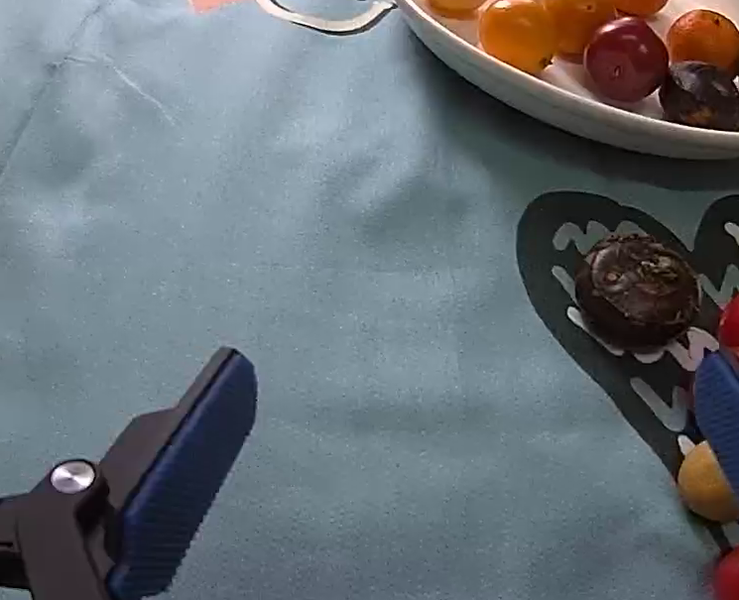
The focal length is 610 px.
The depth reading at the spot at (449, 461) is 16 centimetres.
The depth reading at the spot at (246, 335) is 18 centimetres.
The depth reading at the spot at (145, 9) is 26 centimetres.
